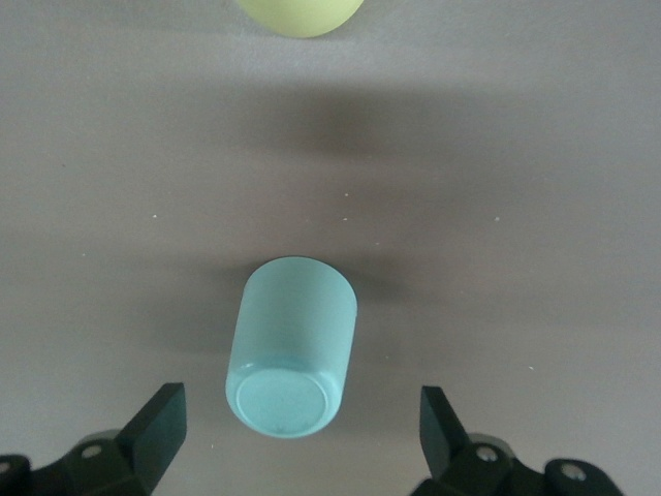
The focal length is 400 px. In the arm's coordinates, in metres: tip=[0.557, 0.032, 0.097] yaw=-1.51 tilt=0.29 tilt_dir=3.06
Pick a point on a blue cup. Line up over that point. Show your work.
Blue cup: pixel (300, 305)
Going straight down, the gripper lands at: (311, 359)
Gap right in the picture ≈ -0.008 m
Gap up in the picture ≈ 0.009 m
Picture right, in the arm's axes = (cos(yaw), sin(yaw)) = (cos(-1.51), sin(-1.51)) = (0.061, -0.998)
Picture up, in the arm's axes = (-sin(yaw), cos(yaw)) = (0.998, 0.061)
Move = gap right · picture right + gap up · picture up = -0.008 · (0.061, -0.998) + 0.009 · (0.998, 0.061) = (0.008, 0.009) m
Target = tip + move = (0.557, 0.032) + (0.008, 0.009) = (0.565, 0.041) m
Length of the move = √(0.008² + 0.009²) = 0.012 m
Lined up before the move (within 0.02 m)? 0.012 < 0.02, so yes
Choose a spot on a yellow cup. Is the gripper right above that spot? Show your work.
Yellow cup: pixel (290, 18)
Going straight down, the gripper lands at: (311, 359)
Gap right in the picture ≈ -0.006 m
Gap up in the picture ≈ 0.143 m
Picture right, in the arm's axes = (cos(yaw), sin(yaw)) = (cos(-1.51), sin(-1.51)) = (0.061, -0.998)
Picture up, in the arm's axes = (-sin(yaw), cos(yaw)) = (0.998, 0.061)
Move = gap right · picture right + gap up · picture up = -0.006 · (0.061, -0.998) + 0.143 · (0.998, 0.061) = (0.142, 0.015) m
Target = tip + move = (0.557, 0.032) + (0.142, 0.015) = (0.699, 0.047) m
Length of the move = √(0.142² + 0.015²) = 0.143 m
Lined up (within 0.02 m)? 0.143 ≥ 0.02, so no
